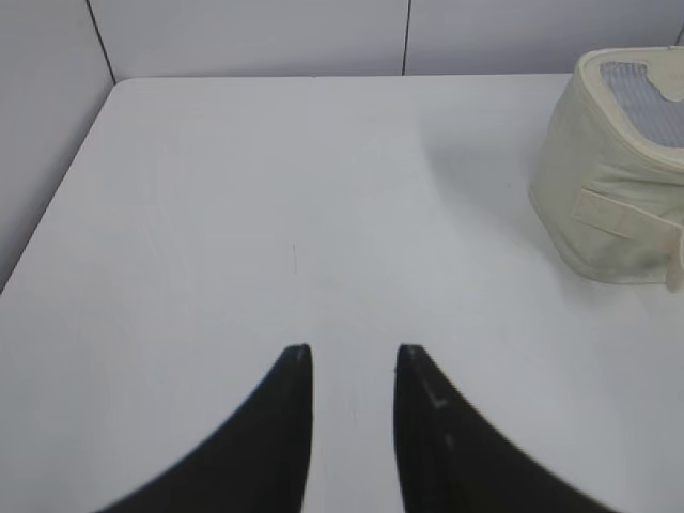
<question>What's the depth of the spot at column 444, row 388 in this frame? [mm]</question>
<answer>94 mm, roughly.</answer>
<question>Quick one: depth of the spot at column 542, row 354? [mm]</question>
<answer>Approximately 430 mm.</answer>
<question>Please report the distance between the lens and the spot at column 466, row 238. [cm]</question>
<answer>I'd say 52.5 cm.</answer>
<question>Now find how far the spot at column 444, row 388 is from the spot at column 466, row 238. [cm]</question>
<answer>I get 44.5 cm.</answer>
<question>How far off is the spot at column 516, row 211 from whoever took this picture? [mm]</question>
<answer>Roughly 554 mm from the viewpoint.</answer>
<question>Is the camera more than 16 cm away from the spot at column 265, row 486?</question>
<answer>No.</answer>
